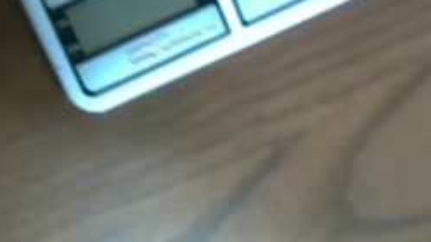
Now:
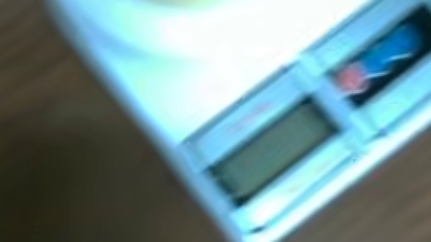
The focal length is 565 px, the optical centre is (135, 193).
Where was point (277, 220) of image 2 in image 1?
[117, 87]
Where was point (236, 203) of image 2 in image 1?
[78, 56]
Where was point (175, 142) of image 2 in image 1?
out of view
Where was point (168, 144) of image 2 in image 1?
out of view
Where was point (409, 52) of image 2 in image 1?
out of view
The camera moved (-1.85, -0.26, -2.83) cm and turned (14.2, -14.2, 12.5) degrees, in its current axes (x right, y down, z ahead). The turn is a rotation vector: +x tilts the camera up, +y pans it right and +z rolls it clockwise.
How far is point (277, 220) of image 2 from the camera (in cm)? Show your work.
In image 1: (117, 87)
Lens distortion: small
Without the rotation = (117, 87) rotated by (-14.2, 14.2, -12.5) degrees = (250, 218)
Disparity in x = 250 - 277 = -27 px
Pixels from centre = 250 - 135 = 115 px
Depth = (focal length * move right - pixels from centre * move ahead) / disparity = (565 * (-1.85) - 115 * (-2.83)) / (-27) = (-1045.25 - (-325.45)) / (-27) = -719.8 / (-27) = 26.7 cm
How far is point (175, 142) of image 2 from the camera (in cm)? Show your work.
In image 1: out of view, so can't triangulate
Depth by eye ~ 27.0 cm
